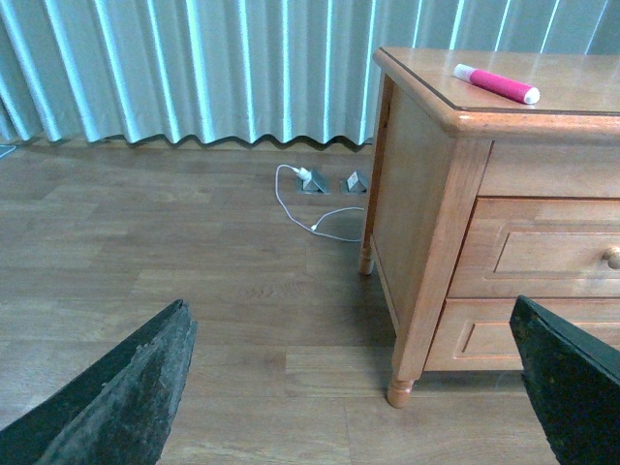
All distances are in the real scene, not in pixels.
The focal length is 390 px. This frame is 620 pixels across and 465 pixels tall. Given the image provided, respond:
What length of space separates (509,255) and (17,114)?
1917mm

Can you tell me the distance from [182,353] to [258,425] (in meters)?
0.614

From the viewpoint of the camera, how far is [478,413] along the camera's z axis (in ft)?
2.158

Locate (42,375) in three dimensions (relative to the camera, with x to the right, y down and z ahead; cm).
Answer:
(-50.0, 25.8, 71.5)

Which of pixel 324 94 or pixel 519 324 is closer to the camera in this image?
pixel 519 324

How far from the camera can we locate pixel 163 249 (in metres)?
1.065

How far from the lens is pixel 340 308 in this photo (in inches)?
34.51

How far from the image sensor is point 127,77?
152.9 centimetres

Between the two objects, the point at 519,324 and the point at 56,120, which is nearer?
the point at 519,324

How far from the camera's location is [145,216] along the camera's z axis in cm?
121.3

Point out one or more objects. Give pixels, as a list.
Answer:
- white cord [289, 214]

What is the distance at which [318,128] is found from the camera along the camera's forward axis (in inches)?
66.99

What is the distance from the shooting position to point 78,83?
1.520 metres

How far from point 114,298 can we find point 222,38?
107.6 cm

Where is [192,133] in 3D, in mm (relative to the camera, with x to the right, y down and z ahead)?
(-514, -457, 1686)

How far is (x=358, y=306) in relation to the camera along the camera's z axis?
2.897ft

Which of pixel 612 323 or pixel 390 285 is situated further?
pixel 390 285

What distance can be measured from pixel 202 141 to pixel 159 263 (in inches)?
32.86
